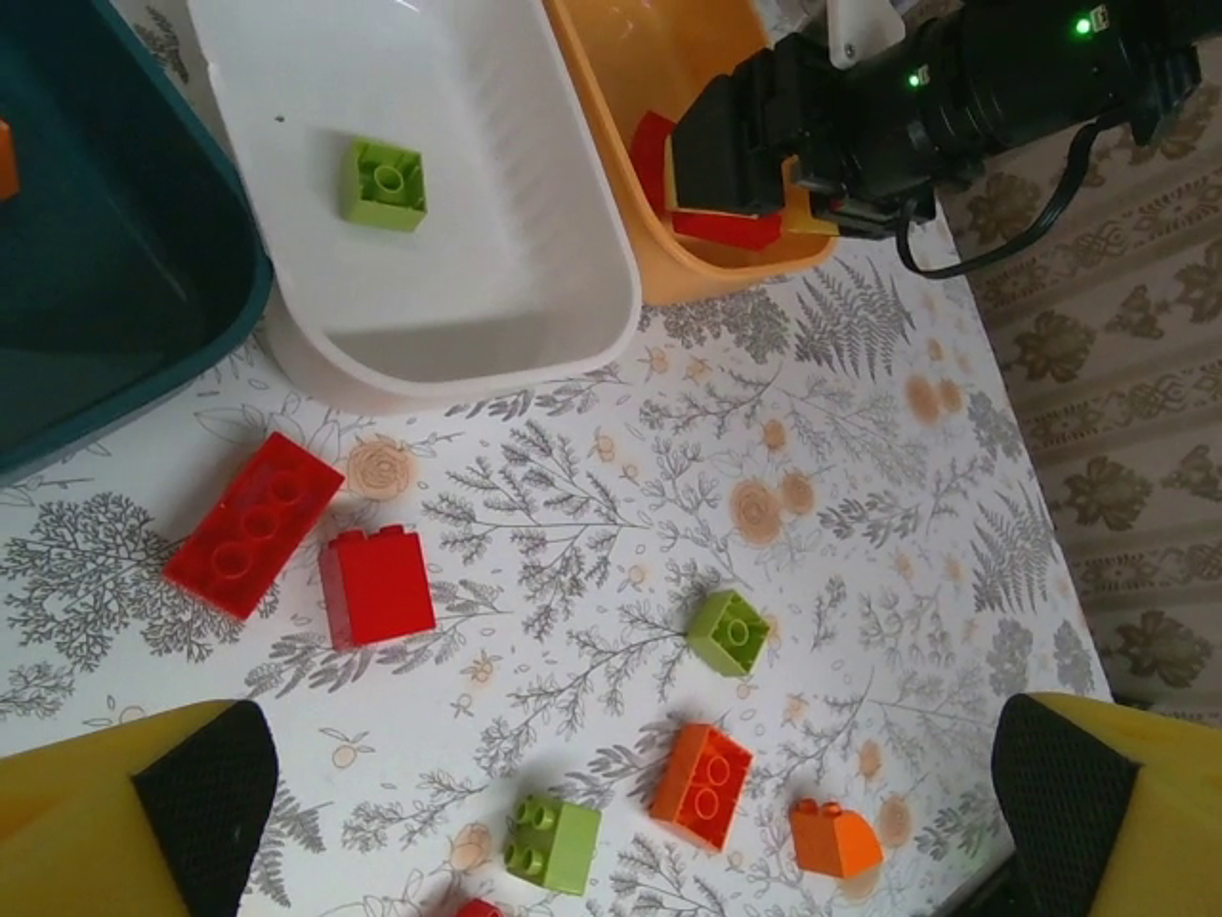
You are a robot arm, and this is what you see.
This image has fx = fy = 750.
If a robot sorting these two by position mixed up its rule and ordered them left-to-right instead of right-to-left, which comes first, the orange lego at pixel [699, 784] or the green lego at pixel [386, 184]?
The green lego
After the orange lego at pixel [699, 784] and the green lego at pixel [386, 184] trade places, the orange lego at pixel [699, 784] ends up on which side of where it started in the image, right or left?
Left
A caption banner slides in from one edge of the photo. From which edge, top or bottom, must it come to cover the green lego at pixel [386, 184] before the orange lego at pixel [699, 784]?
Top
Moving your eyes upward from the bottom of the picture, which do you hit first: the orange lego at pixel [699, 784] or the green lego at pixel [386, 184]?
The orange lego
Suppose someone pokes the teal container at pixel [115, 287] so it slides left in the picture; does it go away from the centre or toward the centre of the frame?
Away from the centre
